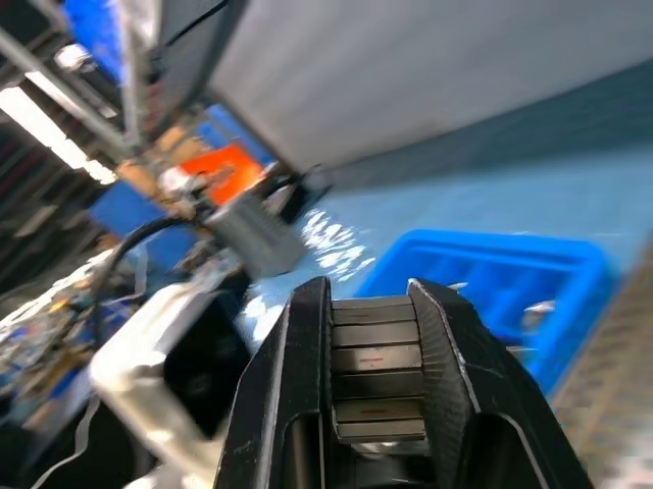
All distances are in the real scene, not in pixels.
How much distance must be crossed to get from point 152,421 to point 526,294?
267 mm

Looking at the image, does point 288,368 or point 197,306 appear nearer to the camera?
point 288,368

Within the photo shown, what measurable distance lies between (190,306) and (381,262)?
0.315 metres

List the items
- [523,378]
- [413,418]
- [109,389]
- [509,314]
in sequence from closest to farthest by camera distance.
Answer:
1. [523,378]
2. [413,418]
3. [109,389]
4. [509,314]

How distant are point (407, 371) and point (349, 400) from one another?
1.4cm

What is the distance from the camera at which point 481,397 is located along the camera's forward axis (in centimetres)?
6.1

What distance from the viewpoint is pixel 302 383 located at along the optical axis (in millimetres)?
63

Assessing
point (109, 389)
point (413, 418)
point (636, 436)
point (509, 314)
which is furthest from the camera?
point (509, 314)

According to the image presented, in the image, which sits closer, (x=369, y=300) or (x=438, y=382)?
(x=438, y=382)

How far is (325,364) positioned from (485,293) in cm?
29.2

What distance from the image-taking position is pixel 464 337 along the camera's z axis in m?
0.071

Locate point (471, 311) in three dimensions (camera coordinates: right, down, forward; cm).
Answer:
(2.9, 1.2, 7.8)

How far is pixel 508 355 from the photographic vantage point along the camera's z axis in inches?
2.70

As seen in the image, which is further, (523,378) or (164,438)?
(164,438)

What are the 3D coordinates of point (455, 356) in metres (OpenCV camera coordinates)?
(0.022, 0.018, 0.068)

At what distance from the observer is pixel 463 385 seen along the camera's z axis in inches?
2.49

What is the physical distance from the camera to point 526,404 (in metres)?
0.061

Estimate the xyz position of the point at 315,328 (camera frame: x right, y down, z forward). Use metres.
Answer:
(-0.001, 0.014, 0.073)

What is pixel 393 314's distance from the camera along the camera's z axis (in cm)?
9.3

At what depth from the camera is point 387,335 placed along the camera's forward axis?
89mm

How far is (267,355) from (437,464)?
0.125ft

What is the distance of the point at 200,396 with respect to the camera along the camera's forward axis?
0.132 m
